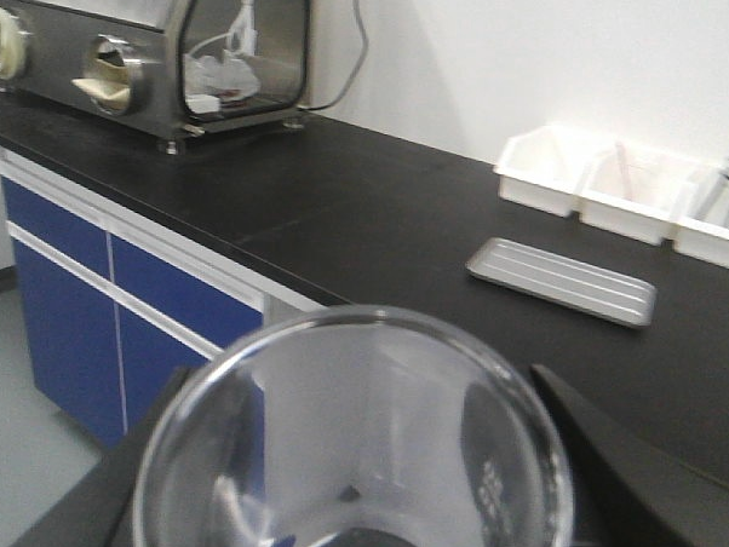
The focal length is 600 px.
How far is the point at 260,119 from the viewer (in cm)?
135.7

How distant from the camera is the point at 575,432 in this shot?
0.320 feet

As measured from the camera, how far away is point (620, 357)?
27.50 inches

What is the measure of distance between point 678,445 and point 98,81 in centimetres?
117.7

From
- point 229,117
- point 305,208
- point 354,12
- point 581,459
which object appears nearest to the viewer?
point 581,459

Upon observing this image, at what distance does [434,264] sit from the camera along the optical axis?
868 millimetres

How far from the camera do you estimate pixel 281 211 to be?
39.23 inches

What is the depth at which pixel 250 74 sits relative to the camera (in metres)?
1.33

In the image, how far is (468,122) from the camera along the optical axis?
1.38m

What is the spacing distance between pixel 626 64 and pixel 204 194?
83.1cm

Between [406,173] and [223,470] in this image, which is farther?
[406,173]

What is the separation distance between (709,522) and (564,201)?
107.2cm

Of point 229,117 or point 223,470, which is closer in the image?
point 223,470

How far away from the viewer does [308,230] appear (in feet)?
3.07

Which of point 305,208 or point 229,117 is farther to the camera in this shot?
point 229,117

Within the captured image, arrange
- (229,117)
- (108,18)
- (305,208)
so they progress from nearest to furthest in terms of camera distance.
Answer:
(305,208) → (108,18) → (229,117)

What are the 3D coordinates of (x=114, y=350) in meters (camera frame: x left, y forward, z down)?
(0.506, 1.220, 0.155)

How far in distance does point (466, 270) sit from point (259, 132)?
76.7cm

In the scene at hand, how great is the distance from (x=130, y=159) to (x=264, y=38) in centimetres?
41.2

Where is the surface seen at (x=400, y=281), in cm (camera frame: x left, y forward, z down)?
(-4.8, 81.3, 1.1)

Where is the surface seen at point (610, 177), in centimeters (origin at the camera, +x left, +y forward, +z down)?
(-46.2, 112.9, -18.2)

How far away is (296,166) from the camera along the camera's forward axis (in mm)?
1223

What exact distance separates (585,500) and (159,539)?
6.1cm
